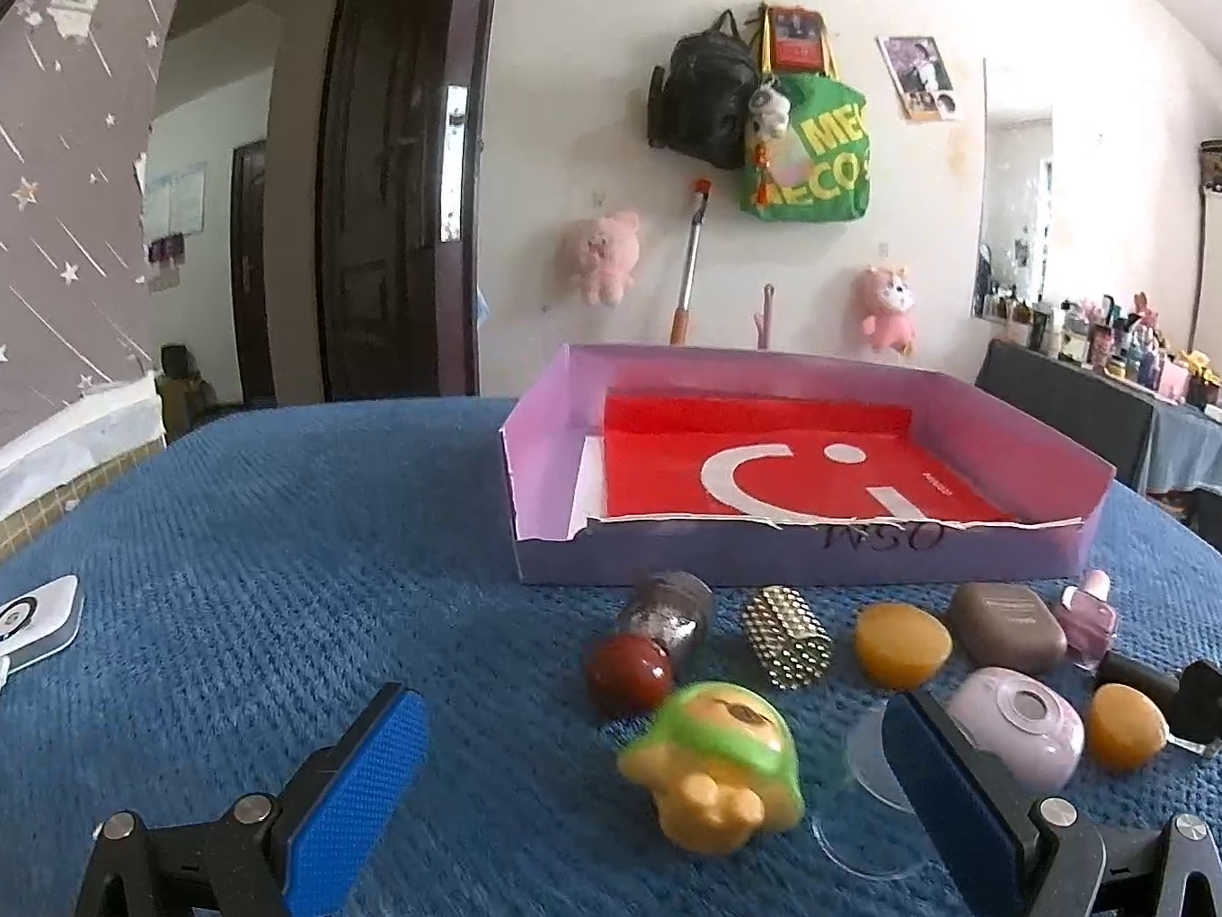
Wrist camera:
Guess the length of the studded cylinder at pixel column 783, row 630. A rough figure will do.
4 cm.
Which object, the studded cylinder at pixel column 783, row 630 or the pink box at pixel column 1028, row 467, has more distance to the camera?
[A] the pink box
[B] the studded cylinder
A
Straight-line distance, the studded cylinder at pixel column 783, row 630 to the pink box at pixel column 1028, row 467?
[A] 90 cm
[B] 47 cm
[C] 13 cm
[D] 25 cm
D
